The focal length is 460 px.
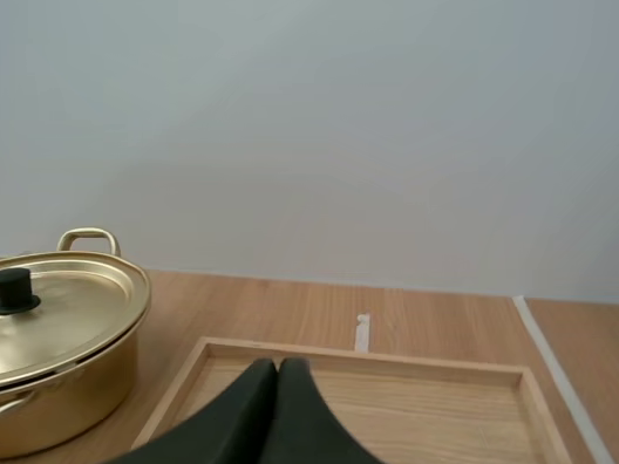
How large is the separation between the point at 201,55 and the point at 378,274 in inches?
10.89

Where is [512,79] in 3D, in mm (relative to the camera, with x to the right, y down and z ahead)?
(178, -134, 393)

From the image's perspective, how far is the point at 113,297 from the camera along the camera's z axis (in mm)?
338

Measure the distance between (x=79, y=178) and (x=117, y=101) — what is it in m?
0.101

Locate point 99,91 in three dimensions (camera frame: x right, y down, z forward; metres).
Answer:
(-0.203, -0.135, 0.453)

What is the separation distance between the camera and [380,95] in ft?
1.362

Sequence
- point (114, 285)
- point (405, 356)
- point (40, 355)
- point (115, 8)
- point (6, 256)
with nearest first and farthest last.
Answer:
point (40, 355) → point (114, 285) → point (405, 356) → point (115, 8) → point (6, 256)

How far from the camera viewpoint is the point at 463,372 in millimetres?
333

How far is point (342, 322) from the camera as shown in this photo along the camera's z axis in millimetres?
429

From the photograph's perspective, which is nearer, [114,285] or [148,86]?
[114,285]

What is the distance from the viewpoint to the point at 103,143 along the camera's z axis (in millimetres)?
475

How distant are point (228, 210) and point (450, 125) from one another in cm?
23.8

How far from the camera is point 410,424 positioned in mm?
299

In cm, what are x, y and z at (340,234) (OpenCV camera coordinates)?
(3.3, 0.4, 47.6)

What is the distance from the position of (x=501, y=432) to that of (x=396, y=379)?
82 mm

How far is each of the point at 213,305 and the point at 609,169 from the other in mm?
400

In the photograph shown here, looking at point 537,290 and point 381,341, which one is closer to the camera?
point 381,341

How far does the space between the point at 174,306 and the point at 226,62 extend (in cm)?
23.8

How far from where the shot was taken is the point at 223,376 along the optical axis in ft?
1.130

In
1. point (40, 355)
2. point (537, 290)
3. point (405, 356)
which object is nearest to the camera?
point (40, 355)

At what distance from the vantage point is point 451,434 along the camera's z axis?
0.291 metres

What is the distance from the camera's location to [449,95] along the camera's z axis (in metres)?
0.406
